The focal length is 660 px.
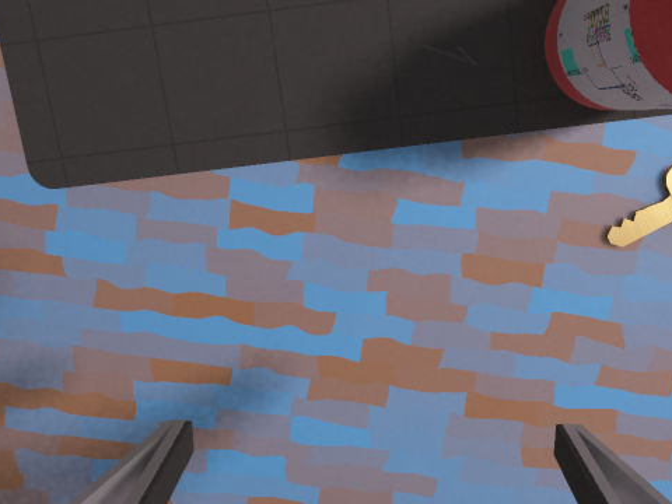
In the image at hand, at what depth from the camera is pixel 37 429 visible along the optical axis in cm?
24.4

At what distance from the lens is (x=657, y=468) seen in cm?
23.4

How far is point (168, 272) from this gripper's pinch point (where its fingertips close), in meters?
0.13

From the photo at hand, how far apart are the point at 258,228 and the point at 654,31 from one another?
137 mm

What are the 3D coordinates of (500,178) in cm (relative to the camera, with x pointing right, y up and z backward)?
(5.5, 2.4, -21.6)

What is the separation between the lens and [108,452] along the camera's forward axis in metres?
0.24

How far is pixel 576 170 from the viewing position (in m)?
0.21

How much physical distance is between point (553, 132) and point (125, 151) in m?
0.14

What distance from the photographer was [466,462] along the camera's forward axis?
23.8 cm

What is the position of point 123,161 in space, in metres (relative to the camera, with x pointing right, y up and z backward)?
(-0.070, 0.030, -0.222)

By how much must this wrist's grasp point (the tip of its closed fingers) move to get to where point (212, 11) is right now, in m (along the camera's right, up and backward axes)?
(-0.046, 0.110, -0.090)

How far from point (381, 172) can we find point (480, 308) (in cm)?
5.8

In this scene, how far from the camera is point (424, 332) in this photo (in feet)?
0.75

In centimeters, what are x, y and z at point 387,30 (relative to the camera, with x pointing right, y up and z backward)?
(1.6, 7.1, -20.8)

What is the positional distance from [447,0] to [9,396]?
0.672ft

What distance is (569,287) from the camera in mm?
222

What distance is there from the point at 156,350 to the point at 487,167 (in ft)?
0.43

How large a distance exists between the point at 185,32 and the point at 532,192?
0.12 m

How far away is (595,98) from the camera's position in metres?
0.19

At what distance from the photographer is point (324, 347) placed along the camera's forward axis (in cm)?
23.2
